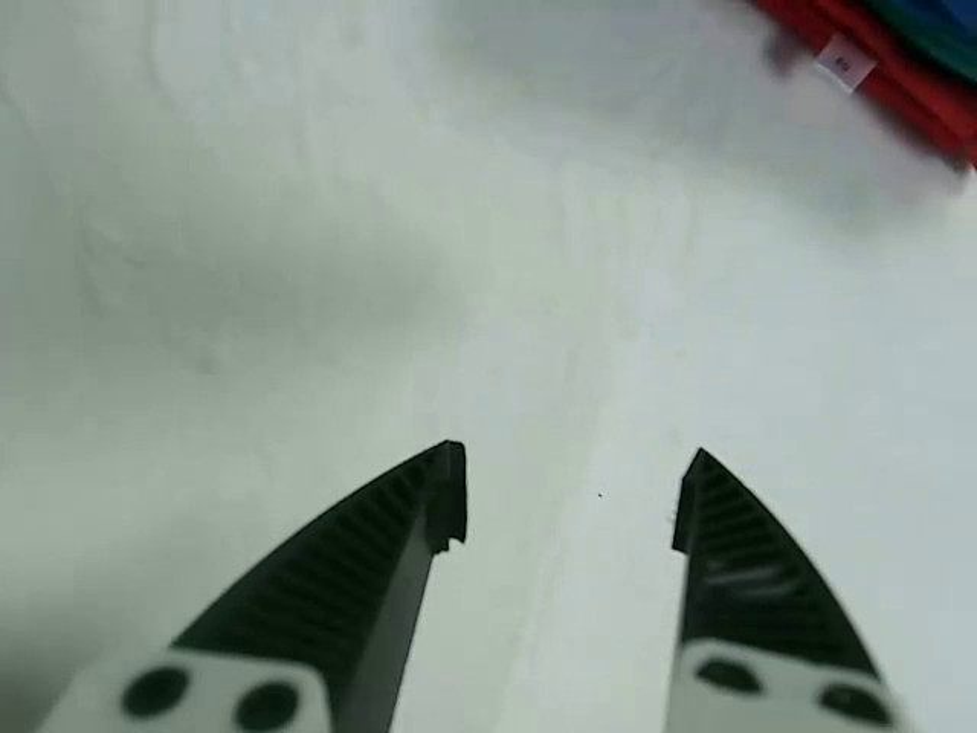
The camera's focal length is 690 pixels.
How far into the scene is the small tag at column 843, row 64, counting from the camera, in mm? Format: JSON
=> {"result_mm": 194}
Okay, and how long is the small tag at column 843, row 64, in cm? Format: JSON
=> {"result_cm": 1.4}
